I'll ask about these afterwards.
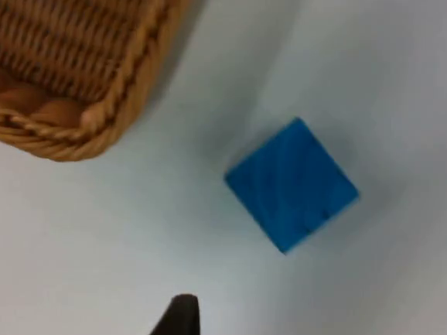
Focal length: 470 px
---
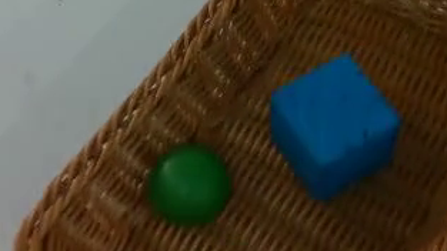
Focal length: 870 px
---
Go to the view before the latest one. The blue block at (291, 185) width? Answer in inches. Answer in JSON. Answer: {"answer_in": 1.9}
